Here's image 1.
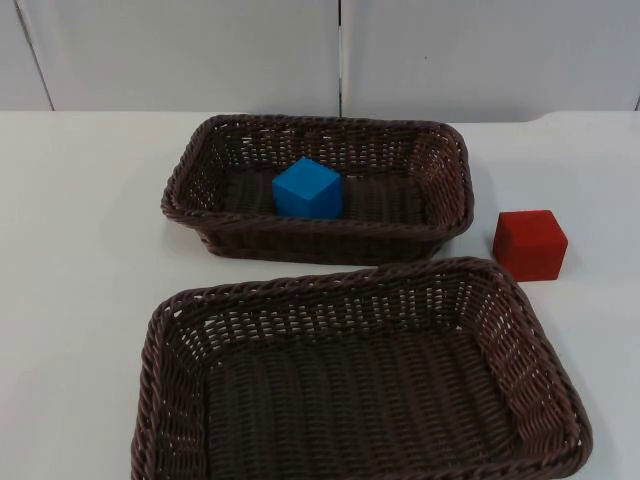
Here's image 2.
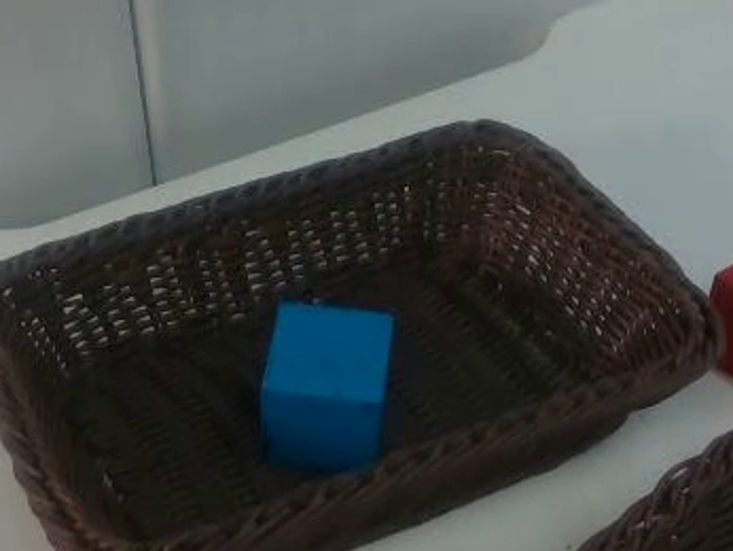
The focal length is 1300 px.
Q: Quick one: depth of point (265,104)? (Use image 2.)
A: Point (265,104) sits about 30.6 inches away.
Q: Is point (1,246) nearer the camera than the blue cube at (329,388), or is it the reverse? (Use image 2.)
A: The blue cube at (329,388), I think.
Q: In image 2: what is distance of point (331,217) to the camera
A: 24.8 inches from the camera.
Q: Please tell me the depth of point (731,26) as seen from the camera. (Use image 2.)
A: Looks like 33.9 inches.
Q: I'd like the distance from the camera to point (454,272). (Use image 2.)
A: The depth is 25.7 inches.
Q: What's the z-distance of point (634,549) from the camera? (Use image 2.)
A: The depth is 18.5 inches.
